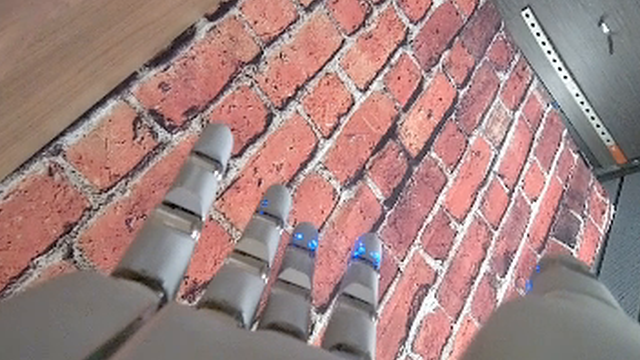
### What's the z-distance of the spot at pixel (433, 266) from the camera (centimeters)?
64.1 centimetres

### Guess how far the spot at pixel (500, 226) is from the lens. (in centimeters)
75.7 centimetres

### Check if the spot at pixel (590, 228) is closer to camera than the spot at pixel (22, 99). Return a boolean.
false

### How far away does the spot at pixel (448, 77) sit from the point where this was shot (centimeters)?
78.4 centimetres

